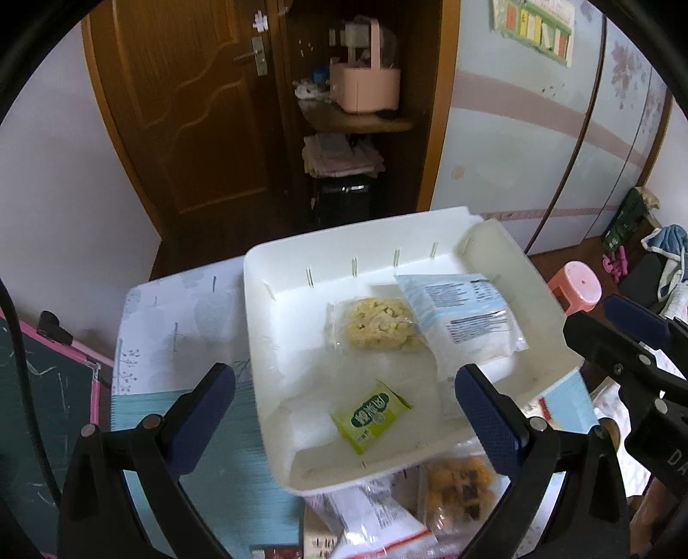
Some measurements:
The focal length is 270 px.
1. So how far away from us is the small green packet at pixel (370, 415) in this picture? Answer in inches. Leave out the unit.
9.4
2. So how far away from us is the patterned cloth at pixel (172, 327) in this picture? Answer in inches. Leave out the unit.
12.6
3. So how far away from us is the wooden door at pixel (194, 108) in this picture? Answer in inches. Leave out the unit.
32.6
4. So how far away from us is the white tray at pixel (275, 327) in this picture? Answer in inches. Leave out the unit.
12.2
5. So how far away from us is the pink basket at pixel (366, 82) in this picture? Answer in inches. Leave out the unit.
22.6
